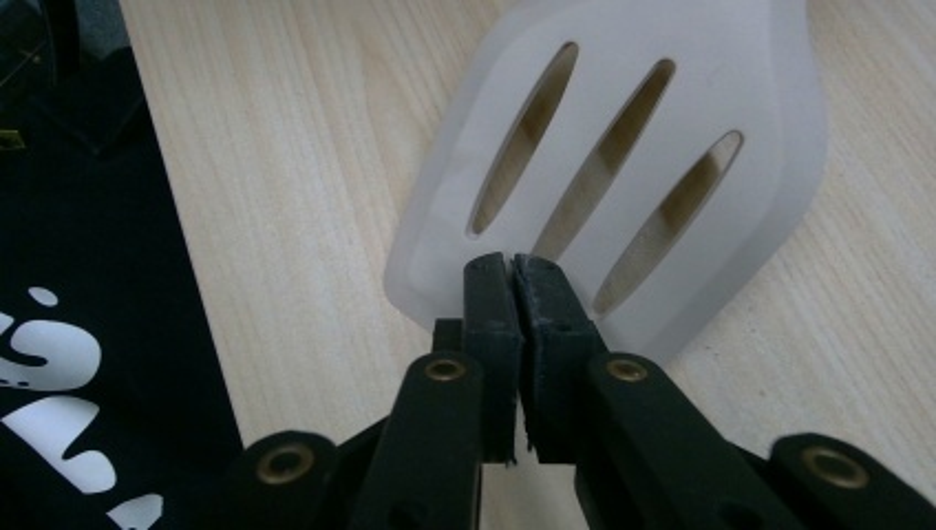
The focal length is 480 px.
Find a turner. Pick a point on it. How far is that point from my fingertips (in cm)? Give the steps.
Where the fingertips would meet: at (505, 292), depth ≈ 11.2 cm
Turner: at (579, 133), depth ≈ 11.1 cm
Ahead = object depth - fingertip depth = 11.1 - 11.2 = -0.1 cm
Right of the fingertips ≈ 1.7 cm
Down from the fingertips ≈ -3.7 cm
Distance = √(ahead² + right² + down²) = √((-0.1)² + 1.7² + (-3.7)²) = 4.1 cm
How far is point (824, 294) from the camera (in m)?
0.11
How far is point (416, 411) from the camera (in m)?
0.06
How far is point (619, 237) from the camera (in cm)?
11.0
